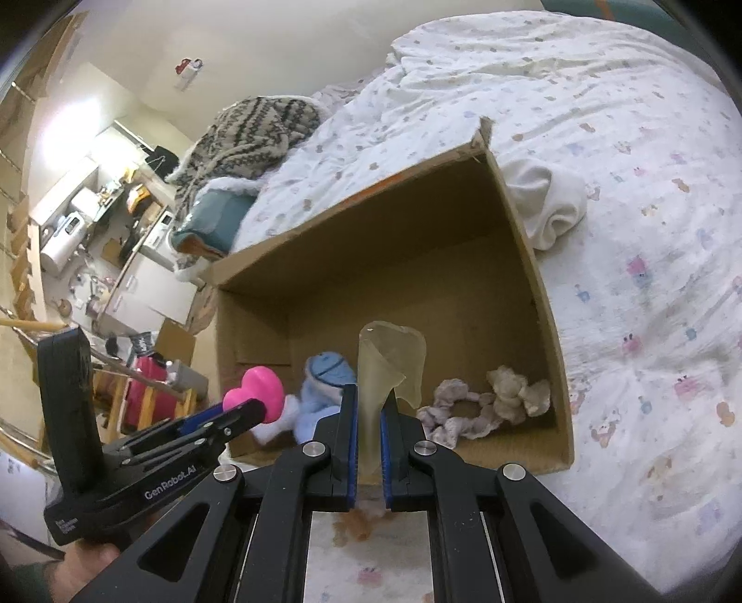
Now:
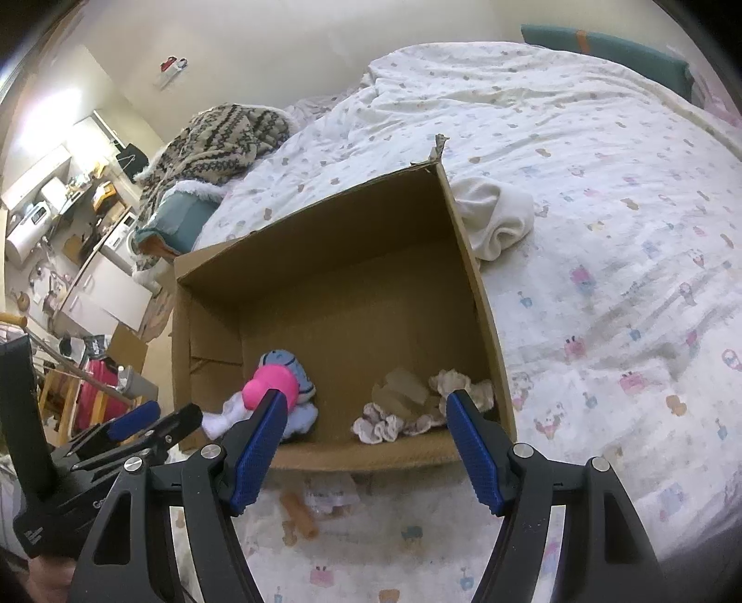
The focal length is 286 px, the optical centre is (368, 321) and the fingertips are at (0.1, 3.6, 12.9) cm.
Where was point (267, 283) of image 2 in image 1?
[312, 281]
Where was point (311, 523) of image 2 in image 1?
[363, 525]
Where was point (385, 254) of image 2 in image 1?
[435, 246]
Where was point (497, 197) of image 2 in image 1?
[549, 182]
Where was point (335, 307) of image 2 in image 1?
[384, 304]
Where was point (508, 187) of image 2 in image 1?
[558, 169]
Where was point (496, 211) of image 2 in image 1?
[548, 196]
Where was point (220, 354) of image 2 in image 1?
[266, 356]
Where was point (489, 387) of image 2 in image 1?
[546, 389]
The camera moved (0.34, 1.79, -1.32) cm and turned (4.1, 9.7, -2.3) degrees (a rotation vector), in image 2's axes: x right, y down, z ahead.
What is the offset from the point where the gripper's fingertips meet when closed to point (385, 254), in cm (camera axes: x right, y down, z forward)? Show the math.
Same point in image 1: (435, 246)
Lens distortion: too large to triangulate
Depth by eye ≈ 27.9 cm
Right of the camera ≈ 1.6 cm
Down from the camera ≈ -6.7 cm
From the fingertips = (right, down, depth) - fingertips = (1.6, -6.7, 27.9) - (0.1, 3.6, 12.9) = (1.5, -10.3, 15.0) cm
Would closing now pinch that exact spot? no
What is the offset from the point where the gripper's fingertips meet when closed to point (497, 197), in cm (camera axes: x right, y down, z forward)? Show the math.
Same point in image 1: (549, 182)
Lens distortion: too large to triangulate
Depth by eye ≈ 24.4 cm
Right of the camera ≈ 12.8 cm
Down from the camera ≈ -12.3 cm
From the fingertips = (right, down, depth) - fingertips = (12.8, -12.3, 24.4) - (0.1, 3.6, 12.9) = (12.7, -15.9, 11.5) cm
Would closing now pinch that exact spot? no
